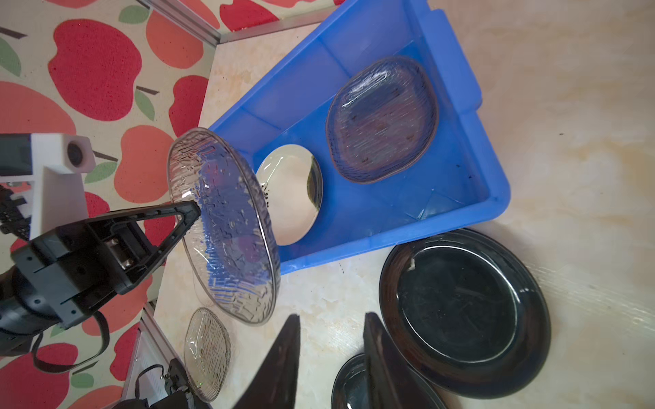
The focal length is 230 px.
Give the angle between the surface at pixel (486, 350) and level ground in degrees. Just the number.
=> 22
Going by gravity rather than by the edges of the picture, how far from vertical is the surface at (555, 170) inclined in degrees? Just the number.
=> 90
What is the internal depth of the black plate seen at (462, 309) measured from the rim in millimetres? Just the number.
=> 16
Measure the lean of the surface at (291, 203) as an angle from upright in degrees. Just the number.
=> 88
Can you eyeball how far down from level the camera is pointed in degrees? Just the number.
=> 56
